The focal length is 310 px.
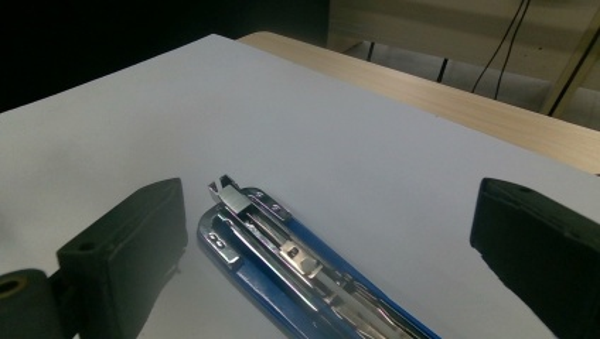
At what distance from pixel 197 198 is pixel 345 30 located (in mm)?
1496

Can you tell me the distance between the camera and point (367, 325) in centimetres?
13.7

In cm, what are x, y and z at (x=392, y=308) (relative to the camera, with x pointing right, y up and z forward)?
(4.3, -6.5, 14.1)

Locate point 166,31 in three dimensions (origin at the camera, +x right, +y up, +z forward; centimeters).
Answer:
(-32.7, 33.8, 75.0)

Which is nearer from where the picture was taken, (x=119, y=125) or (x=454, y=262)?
(x=454, y=262)

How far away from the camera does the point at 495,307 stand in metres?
0.17

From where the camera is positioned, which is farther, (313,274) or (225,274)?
(225,274)

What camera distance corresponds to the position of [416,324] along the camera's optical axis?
0.444 ft

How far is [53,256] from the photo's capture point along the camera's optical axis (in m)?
0.21

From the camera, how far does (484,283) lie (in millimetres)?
179

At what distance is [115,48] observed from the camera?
67.0 cm

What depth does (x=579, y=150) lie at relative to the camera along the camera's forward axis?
0.933 feet

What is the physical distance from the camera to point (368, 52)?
1.51 meters

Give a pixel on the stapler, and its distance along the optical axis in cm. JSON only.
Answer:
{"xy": [297, 276], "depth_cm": 16.1}

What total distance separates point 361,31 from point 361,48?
0.10 metres

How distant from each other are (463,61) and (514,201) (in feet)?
4.65

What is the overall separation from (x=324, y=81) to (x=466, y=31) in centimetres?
111.8

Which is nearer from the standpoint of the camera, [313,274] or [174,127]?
[313,274]
